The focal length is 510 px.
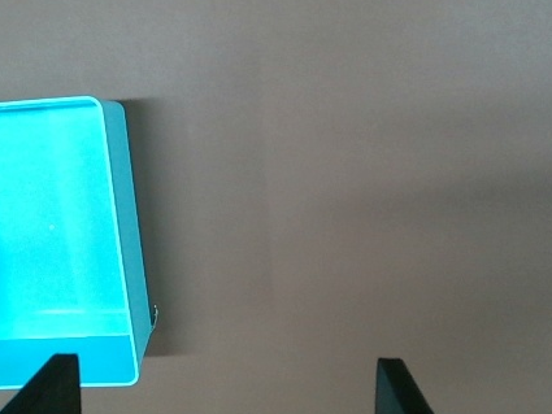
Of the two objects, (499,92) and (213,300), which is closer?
(499,92)

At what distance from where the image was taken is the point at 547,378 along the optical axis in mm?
667

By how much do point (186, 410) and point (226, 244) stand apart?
0.801 ft

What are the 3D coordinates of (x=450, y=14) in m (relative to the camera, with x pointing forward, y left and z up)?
(0.558, -0.193, 0.214)

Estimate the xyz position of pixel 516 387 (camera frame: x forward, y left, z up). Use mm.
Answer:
(670, -315, -237)

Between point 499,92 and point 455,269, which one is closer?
point 499,92

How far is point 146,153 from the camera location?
1.961 feet

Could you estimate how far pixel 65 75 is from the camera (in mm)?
575

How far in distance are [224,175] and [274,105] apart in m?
0.103

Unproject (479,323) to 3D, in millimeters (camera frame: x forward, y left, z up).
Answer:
(648, -259, -149)

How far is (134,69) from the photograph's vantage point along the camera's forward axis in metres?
0.573

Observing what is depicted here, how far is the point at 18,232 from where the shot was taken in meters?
0.623

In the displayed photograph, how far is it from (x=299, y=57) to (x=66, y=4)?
0.271 m

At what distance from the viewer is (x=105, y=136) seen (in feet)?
1.653

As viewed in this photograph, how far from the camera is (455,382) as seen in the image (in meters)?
0.669

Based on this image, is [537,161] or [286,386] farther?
[286,386]

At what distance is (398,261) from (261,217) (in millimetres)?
178

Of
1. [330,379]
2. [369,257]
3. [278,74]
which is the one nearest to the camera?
[278,74]

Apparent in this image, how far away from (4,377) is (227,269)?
0.290m

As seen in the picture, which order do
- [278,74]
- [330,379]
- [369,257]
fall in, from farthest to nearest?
1. [330,379]
2. [369,257]
3. [278,74]

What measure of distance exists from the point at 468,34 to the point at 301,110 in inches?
8.01

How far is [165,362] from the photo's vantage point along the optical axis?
0.665 metres

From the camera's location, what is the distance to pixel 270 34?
22.20 inches
